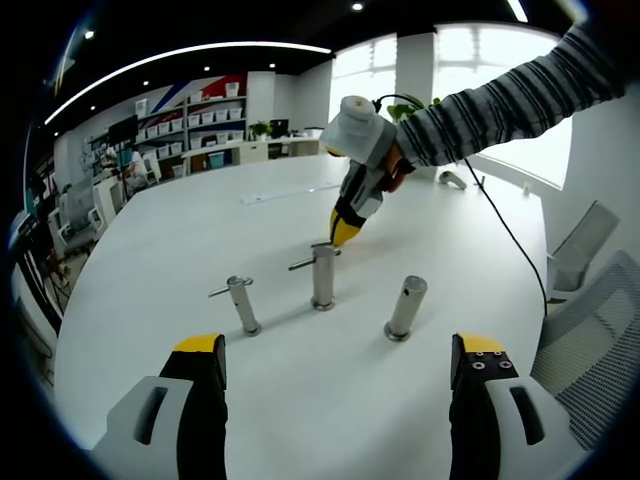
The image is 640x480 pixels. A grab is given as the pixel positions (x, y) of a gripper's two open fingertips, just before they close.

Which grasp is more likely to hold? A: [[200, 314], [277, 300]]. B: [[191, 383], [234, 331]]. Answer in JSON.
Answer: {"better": "A", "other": "misses"}

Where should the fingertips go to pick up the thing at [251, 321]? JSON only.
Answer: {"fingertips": [[221, 329], [260, 287]]}

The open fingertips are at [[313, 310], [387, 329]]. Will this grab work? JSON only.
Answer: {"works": false, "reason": "misses"}

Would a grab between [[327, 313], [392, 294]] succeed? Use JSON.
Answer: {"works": false, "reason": "slips"}

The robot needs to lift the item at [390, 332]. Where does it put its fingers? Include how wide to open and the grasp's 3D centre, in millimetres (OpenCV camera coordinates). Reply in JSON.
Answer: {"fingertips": [[372, 302], [438, 316]], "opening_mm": 61, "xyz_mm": [62, 55, 167]}

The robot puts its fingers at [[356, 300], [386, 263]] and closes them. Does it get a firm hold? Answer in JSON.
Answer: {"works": false, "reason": "misses"}

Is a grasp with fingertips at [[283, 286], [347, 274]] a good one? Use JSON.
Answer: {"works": true}

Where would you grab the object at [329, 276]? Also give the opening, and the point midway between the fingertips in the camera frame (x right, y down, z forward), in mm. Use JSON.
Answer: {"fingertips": [[299, 272], [340, 289]], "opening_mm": 45, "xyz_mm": [-13, 33, 195]}

